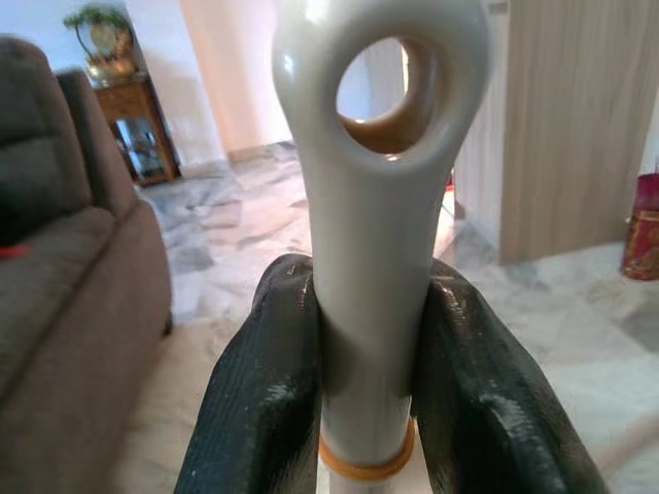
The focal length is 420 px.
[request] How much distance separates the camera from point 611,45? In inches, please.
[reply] Approximately 44.0 in
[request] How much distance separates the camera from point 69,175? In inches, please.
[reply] Approximately 37.9 in
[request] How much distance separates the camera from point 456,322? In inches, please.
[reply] Approximately 2.8 in
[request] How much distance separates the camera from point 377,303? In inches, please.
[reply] Approximately 2.7 in
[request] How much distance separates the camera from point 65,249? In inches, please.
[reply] Approximately 34.7 in
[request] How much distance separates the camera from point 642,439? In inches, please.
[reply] Approximately 33.7 in
